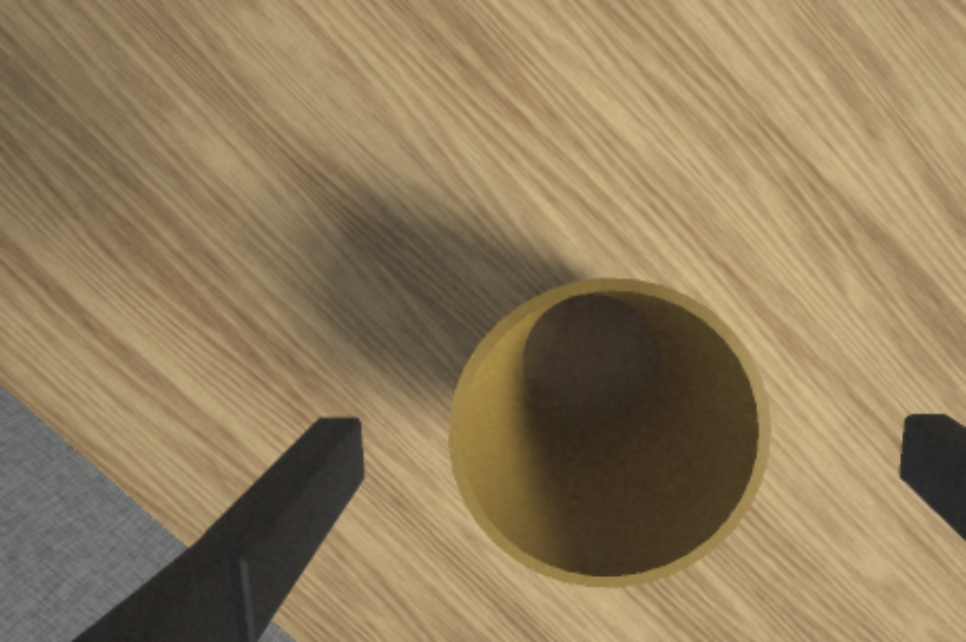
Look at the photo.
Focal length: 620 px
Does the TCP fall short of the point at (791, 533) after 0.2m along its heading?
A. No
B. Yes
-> A.
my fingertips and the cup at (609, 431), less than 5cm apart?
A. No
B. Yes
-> A.
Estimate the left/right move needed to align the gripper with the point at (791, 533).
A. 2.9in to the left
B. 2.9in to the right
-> B.
